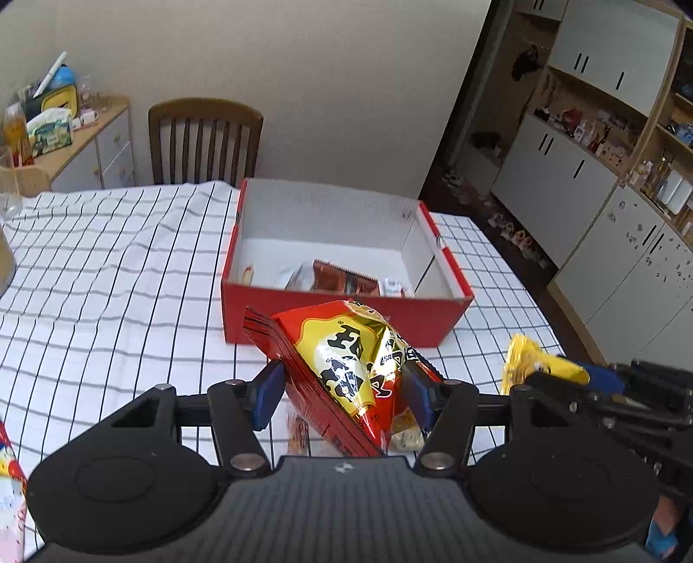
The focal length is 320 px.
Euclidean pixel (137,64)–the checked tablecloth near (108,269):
92.7 centimeters
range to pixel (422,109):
117.1 centimeters
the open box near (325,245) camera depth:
53.9 centimeters
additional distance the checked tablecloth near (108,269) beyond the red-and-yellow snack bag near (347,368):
25.3 centimeters
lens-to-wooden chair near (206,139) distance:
105.8 centimeters
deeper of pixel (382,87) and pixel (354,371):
pixel (382,87)
